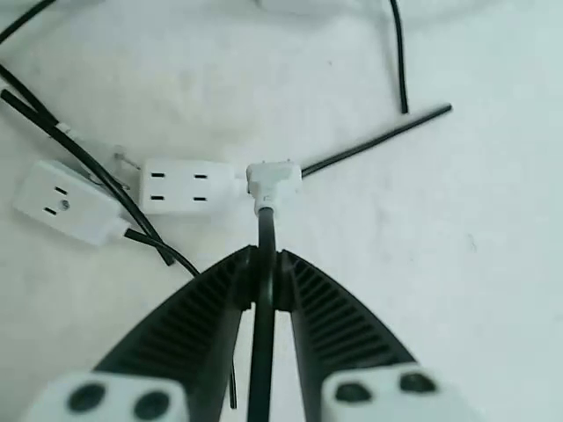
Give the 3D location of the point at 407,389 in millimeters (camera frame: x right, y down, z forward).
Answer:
(22, 34, 75)

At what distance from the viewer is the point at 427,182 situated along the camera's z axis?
240 mm

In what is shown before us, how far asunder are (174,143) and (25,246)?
0.098 metres

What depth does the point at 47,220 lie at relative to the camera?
20.0 centimetres

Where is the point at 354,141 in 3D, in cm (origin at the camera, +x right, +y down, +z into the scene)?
(3.8, -4.1, 23.4)

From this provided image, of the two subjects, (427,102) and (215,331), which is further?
(427,102)

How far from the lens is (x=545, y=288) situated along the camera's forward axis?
25.2 centimetres

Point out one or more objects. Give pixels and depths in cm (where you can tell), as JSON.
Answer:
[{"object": "small white plug", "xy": [273, 176]}, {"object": "white outlet block", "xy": [187, 186], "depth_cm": 21.2}]

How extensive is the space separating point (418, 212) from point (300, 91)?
10.1 centimetres

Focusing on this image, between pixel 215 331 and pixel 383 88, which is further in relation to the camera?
pixel 383 88

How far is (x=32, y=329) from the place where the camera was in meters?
0.220

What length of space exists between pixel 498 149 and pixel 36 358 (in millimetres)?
296

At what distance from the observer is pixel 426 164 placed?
0.240 metres

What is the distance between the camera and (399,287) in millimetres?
242

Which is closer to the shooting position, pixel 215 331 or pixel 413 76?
pixel 215 331

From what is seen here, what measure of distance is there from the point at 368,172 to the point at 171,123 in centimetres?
11.7

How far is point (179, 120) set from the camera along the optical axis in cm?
22.2

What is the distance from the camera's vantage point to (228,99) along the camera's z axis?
225mm
